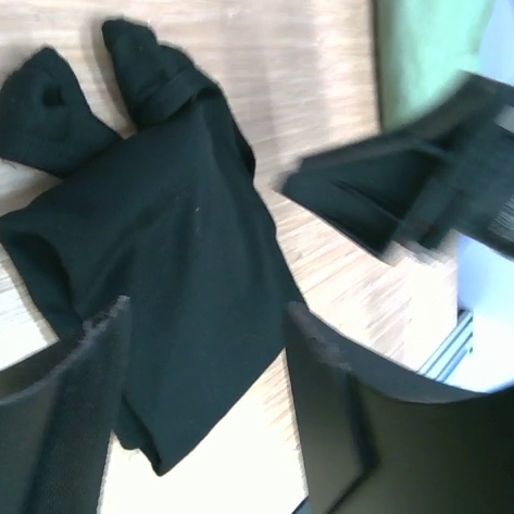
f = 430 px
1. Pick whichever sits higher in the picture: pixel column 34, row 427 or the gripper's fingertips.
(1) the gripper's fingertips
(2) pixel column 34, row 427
(1) the gripper's fingertips
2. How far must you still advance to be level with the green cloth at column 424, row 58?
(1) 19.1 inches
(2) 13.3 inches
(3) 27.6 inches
(2) 13.3 inches
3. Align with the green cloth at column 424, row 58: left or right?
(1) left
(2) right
(2) right
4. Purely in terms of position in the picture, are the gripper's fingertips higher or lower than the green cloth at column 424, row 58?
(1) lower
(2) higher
(1) lower
